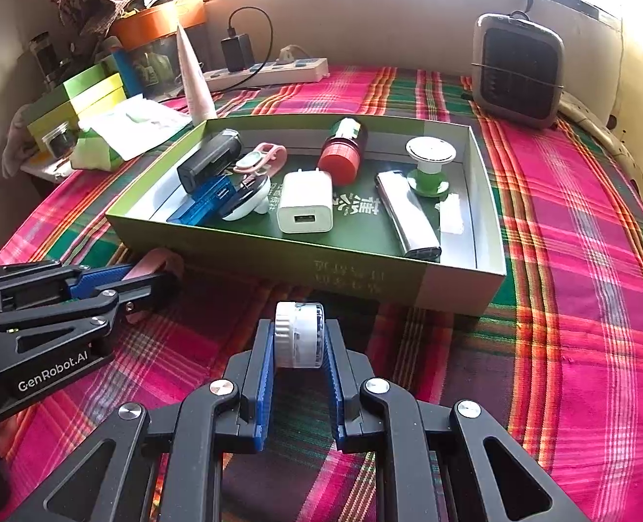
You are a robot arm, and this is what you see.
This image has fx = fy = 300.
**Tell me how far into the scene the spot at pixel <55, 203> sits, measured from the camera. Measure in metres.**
0.27 metres

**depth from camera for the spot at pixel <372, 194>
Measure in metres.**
0.21 metres

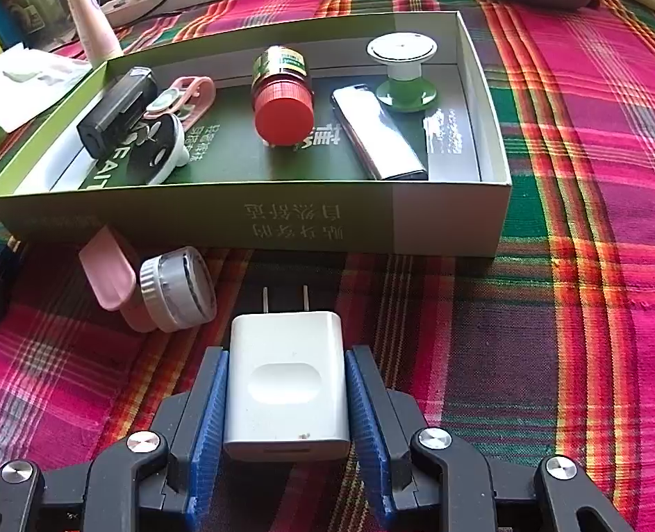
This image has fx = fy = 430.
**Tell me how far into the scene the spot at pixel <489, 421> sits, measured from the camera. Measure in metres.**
0.11 metres

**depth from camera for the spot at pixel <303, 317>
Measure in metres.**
0.12 metres

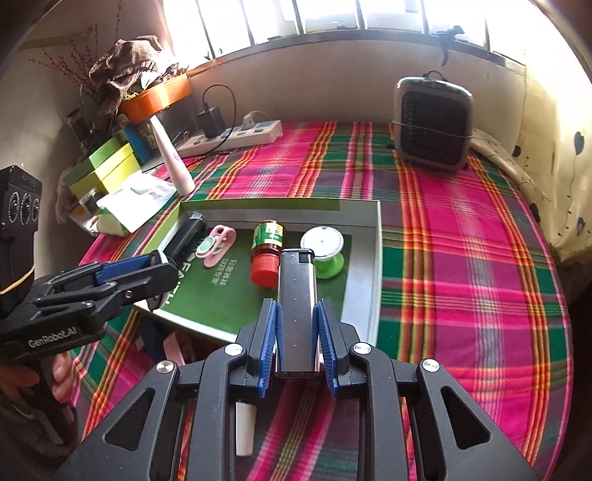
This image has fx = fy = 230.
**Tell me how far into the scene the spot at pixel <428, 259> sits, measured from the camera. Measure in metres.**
0.19 metres

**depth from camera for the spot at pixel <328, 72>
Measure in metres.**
0.40 metres

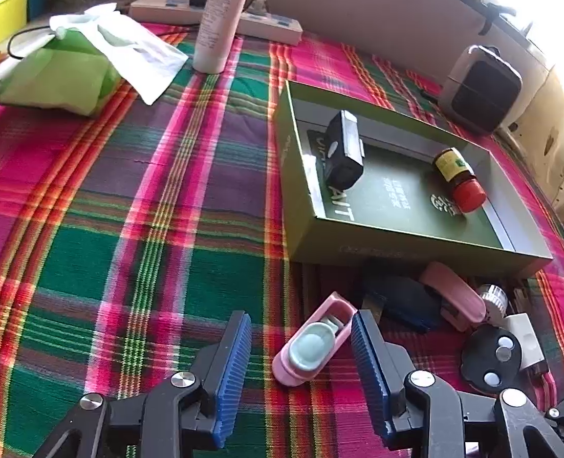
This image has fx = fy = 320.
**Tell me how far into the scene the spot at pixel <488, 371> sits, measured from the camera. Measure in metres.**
0.14 metres

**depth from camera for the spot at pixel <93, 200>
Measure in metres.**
0.15 metres

